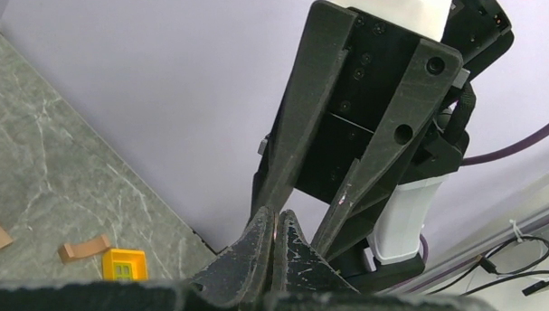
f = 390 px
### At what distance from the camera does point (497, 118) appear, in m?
0.717 m.

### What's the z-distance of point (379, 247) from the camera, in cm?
46.4 cm.

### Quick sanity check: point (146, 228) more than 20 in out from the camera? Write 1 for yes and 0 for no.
1

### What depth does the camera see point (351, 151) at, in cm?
20.4 cm.

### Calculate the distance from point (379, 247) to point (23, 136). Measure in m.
0.671 m.

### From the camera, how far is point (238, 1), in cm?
73.2 cm.

